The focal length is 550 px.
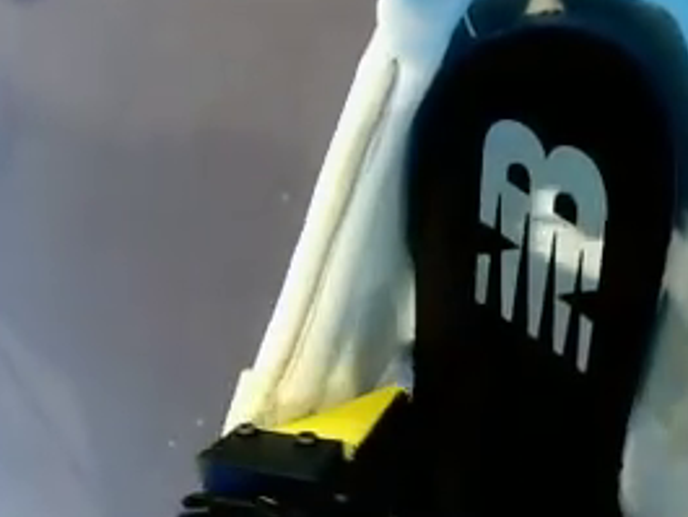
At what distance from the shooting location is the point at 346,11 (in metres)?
0.171

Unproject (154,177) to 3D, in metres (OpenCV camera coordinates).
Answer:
(-0.076, -0.028, 0.205)

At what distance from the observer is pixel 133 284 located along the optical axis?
0.215 m

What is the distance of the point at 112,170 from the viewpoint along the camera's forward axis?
0.214 m

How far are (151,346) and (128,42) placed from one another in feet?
0.393

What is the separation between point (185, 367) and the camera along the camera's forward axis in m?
0.210

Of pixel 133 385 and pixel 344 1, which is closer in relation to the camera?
pixel 344 1

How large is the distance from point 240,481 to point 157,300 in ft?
0.463

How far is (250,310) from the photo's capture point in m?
0.195

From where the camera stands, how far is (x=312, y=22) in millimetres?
176

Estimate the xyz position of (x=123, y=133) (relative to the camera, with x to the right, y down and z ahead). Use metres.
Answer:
(-0.095, -0.046, 0.210)

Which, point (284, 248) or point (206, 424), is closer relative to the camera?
point (284, 248)

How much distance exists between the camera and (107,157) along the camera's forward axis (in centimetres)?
21.4

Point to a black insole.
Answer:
(551, 232)

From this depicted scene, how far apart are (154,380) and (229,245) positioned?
71 millimetres

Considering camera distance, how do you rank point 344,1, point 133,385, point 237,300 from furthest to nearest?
point 133,385 → point 237,300 → point 344,1

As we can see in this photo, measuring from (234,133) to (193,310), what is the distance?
66mm

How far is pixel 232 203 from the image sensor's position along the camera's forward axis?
193 millimetres
